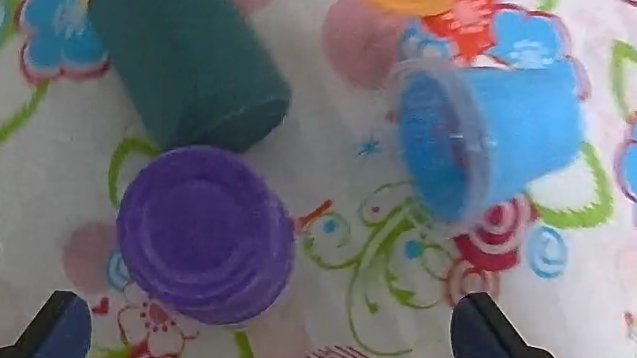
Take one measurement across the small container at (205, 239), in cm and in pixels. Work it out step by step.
Actual size ≈ 5.4 cm
Edges: (152, 295), (261, 178)
Apparent size = √((261 - 152)² + (295 - 178)²) = 160 px
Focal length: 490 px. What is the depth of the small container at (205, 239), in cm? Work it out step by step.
Depth = focal length × actual size / apparent size = 490 × 5.4 / 160 = 16.5 cm
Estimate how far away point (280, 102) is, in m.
0.208
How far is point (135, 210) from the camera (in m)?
0.157
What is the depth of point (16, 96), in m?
0.254
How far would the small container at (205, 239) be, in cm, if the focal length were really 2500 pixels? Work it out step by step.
Depth = focal length × actual size / apparent size = 2500 × 5.4 / 160 = 84.4 cm
